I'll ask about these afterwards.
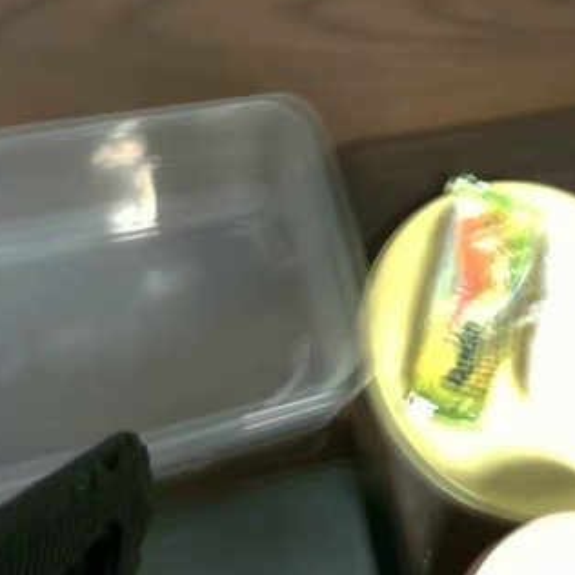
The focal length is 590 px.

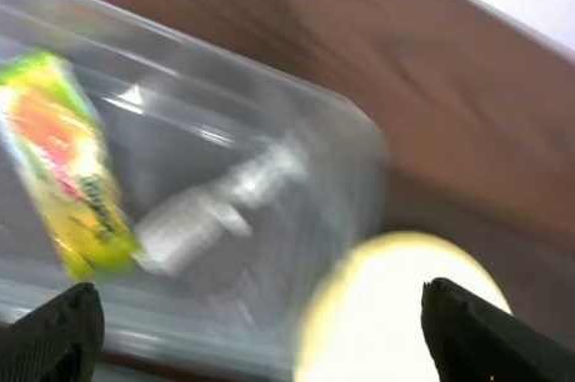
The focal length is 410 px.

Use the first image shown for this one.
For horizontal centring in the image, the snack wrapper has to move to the left.
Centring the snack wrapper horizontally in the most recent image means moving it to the right.
